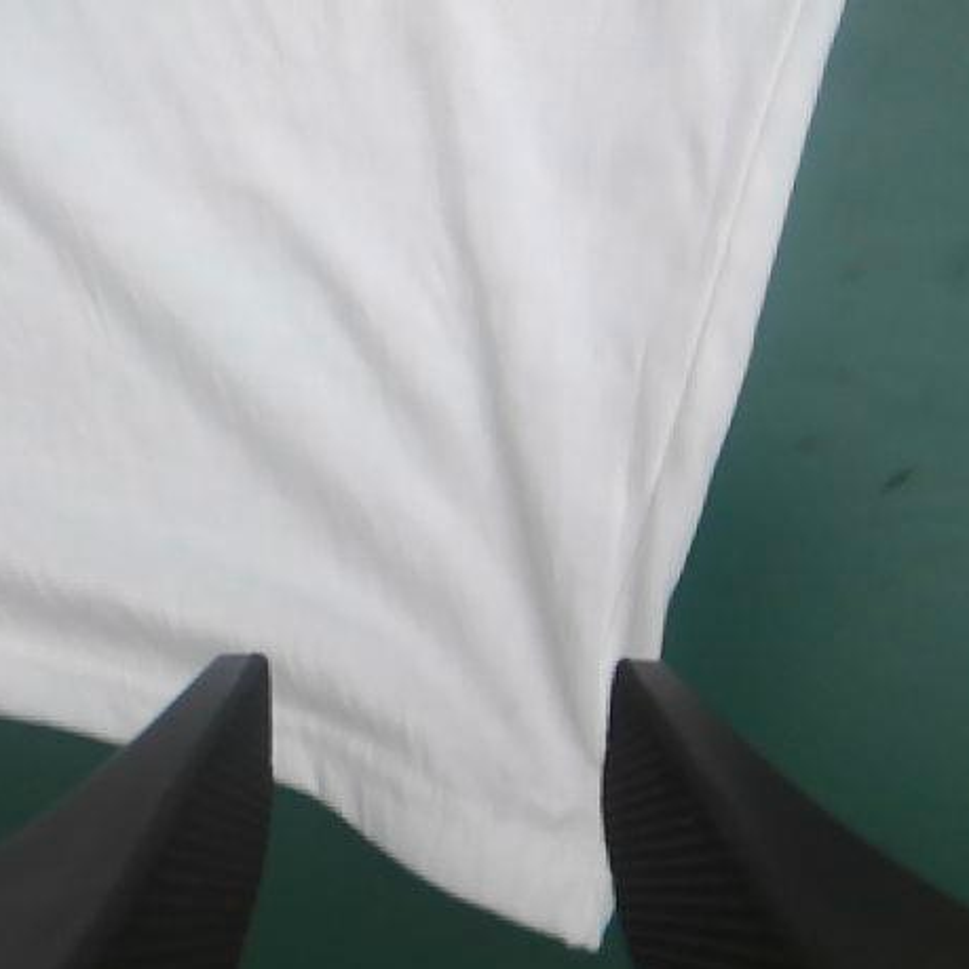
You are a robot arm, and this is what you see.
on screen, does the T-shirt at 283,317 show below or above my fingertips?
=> Above.
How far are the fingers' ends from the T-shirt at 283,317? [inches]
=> Approximately 5.3 inches.
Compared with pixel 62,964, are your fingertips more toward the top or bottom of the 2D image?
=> Top.
